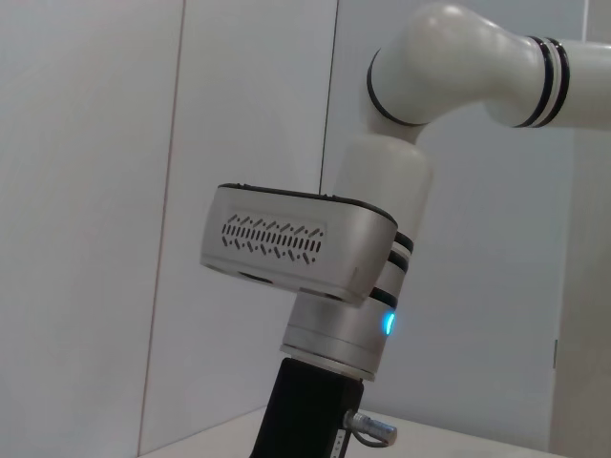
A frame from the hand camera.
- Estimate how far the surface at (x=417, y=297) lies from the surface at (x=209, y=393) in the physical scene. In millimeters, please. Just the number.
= 371
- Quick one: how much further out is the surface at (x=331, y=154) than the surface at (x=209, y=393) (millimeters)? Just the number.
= 227
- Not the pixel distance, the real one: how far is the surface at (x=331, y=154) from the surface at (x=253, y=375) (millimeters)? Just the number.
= 400
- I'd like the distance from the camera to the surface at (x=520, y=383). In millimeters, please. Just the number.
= 894
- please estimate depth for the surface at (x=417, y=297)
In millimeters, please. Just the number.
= 951
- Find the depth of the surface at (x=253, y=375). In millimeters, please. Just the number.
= 887
